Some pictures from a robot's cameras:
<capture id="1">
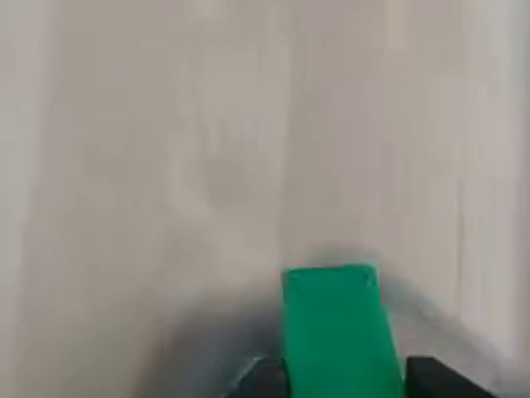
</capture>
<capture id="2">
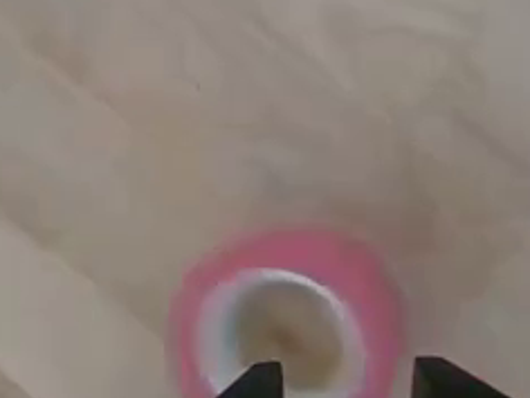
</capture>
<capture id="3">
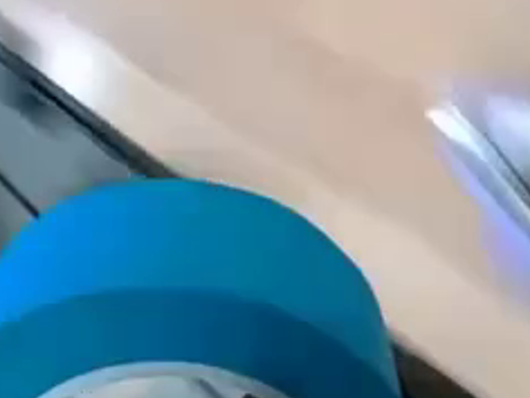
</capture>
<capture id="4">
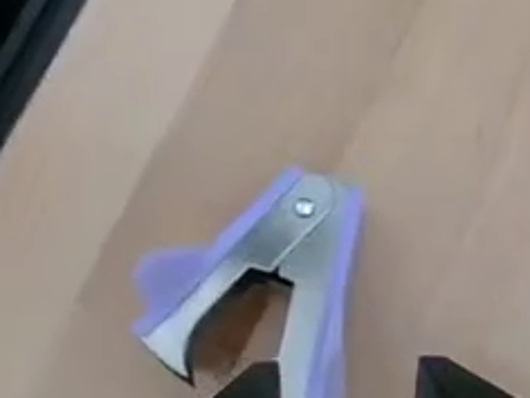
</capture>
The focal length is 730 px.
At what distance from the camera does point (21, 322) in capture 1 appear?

229 mm

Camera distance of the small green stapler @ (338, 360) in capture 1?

101 mm

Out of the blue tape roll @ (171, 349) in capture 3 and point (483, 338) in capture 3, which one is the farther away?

Point (483, 338) in capture 3

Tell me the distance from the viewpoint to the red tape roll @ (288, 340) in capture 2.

218 mm

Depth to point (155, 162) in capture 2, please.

227 mm

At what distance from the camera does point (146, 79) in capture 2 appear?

227 mm

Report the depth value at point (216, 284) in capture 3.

77 mm

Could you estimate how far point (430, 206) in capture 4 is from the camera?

166 mm

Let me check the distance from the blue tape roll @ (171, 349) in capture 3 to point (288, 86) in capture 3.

201 mm

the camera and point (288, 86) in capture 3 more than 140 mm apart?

Yes

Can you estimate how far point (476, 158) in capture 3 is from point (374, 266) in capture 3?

77 mm

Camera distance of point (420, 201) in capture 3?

239 mm

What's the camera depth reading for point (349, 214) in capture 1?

302 mm

